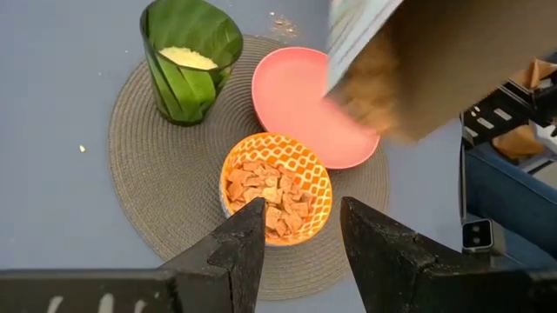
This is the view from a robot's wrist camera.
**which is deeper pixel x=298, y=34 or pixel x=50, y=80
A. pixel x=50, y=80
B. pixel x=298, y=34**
B

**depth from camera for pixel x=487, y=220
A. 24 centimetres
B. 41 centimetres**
B

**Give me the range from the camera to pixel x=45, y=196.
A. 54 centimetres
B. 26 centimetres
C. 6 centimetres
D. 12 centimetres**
B

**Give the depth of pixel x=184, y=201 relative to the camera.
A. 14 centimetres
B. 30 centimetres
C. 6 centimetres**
B

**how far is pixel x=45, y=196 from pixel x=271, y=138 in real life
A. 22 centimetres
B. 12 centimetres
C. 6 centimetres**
A

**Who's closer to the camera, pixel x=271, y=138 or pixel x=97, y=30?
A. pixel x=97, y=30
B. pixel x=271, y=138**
B

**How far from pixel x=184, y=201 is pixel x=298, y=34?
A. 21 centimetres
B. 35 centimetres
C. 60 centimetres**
B

